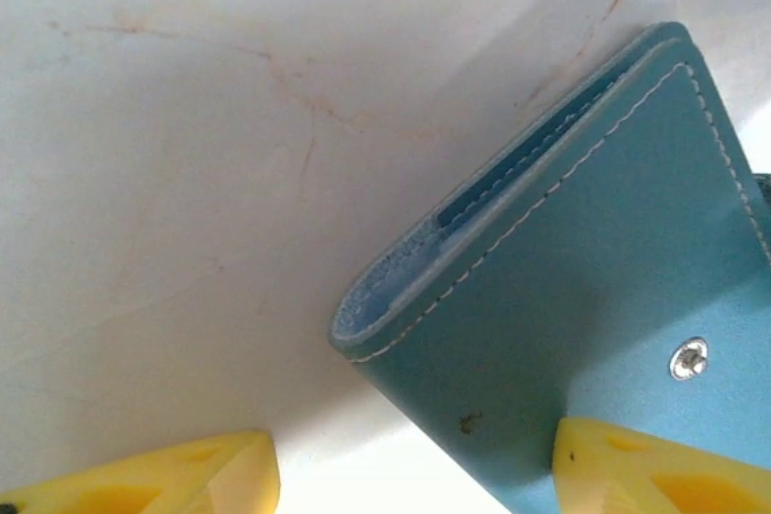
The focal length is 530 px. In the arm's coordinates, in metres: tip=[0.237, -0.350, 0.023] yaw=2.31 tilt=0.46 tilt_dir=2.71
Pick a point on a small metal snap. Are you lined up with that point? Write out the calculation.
Small metal snap: at (688, 362)
Going straight down, the gripper lands at: (391, 425)
Error right in the image ~ 0.051 m
Error up in the image ~ 0.012 m
Image right, in the arm's axes = (cos(yaw), sin(yaw)) = (cos(2.31), sin(2.31)) = (-0.674, 0.739)
Image up, in the arm's axes = (-sin(yaw), cos(yaw)) = (-0.739, -0.674)
Move = error right * image right + error up * image up = 0.051 * (-0.674, 0.739) + 0.012 * (-0.739, -0.674) = (-0.043, 0.030) m
Goal = tip + move = (0.237, -0.350) + (-0.043, 0.030) = (0.194, -0.320) m
Distance to move = sqrt((-0.043)**2 + 0.030**2) = 0.052 m
Lined up (within 0.02 m)? 0.052 >= 0.02, so no
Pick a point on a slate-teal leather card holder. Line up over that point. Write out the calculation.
Slate-teal leather card holder: at (614, 238)
Going straight down, the gripper lands at: (391, 425)
Error right in the image ~ 0.029 m
Error up in the image ~ 0.038 m
Image right, in the arm's axes = (cos(yaw), sin(yaw)) = (cos(2.31), sin(2.31)) = (-0.674, 0.739)
Image up, in the arm's axes = (-sin(yaw), cos(yaw)) = (-0.739, -0.674)
Move = error right * image right + error up * image up = 0.029 * (-0.674, 0.739) + 0.038 * (-0.739, -0.674) = (-0.048, -0.004) m
Goal = tip + move = (0.237, -0.350) + (-0.048, -0.004) = (0.189, -0.354) m
Distance to move = sqrt((-0.048)**2 + (-0.004)**2) = 0.048 m
Lined up already (within 0.02 m)? 0.048 >= 0.02, so no
